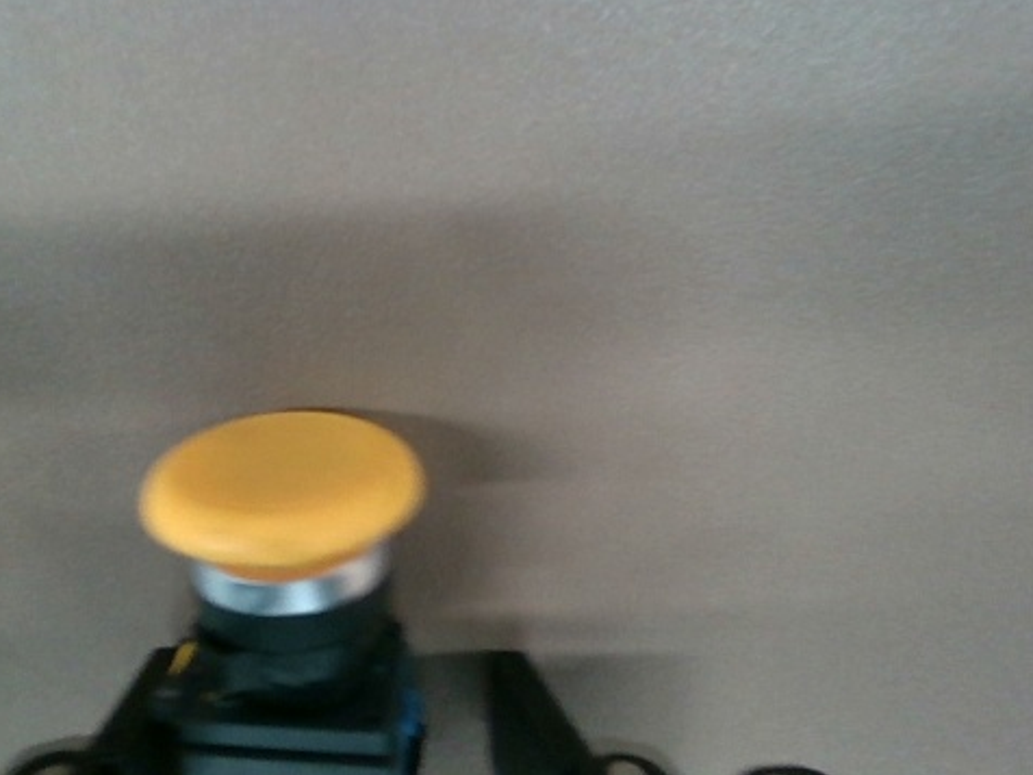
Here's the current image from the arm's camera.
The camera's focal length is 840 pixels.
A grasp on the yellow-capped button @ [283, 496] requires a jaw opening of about four centimetres.
